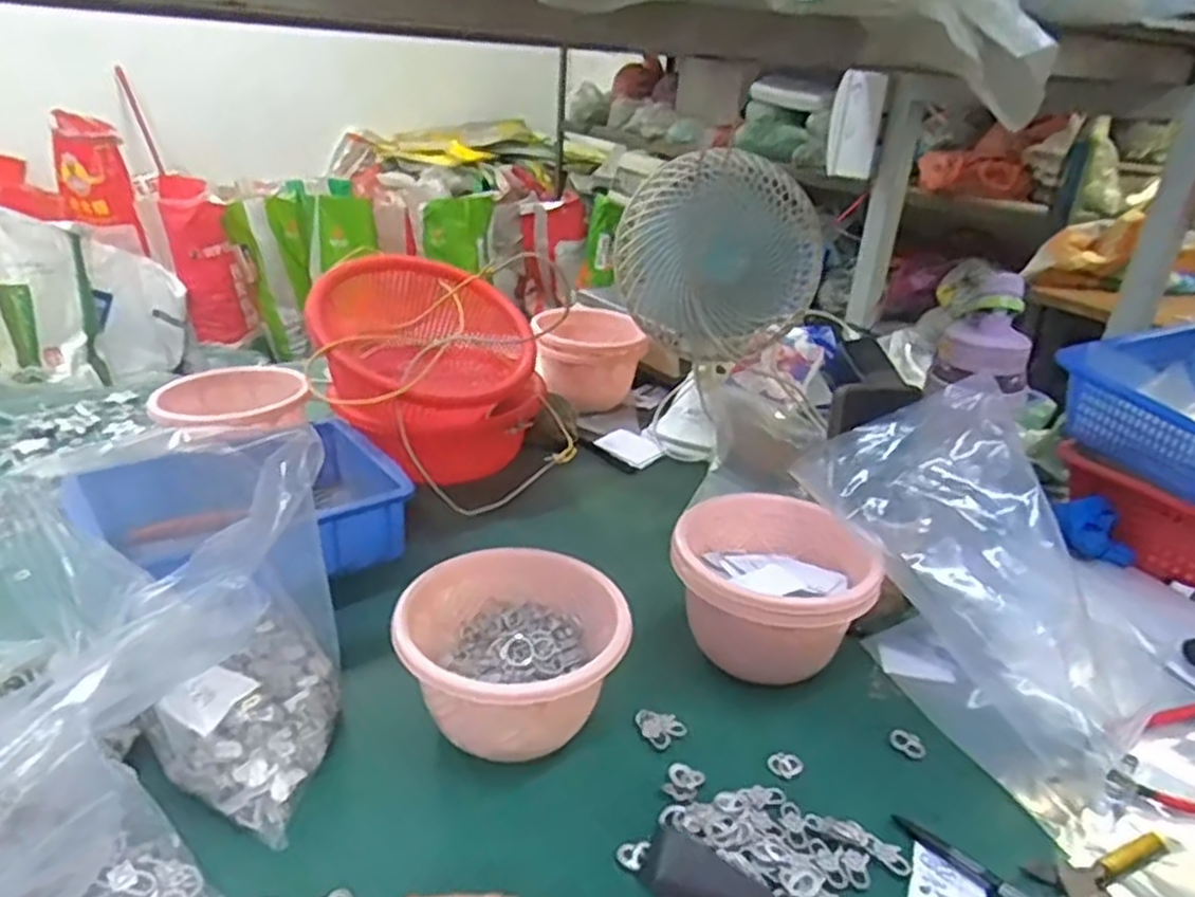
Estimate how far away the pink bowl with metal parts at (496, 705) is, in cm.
54.1
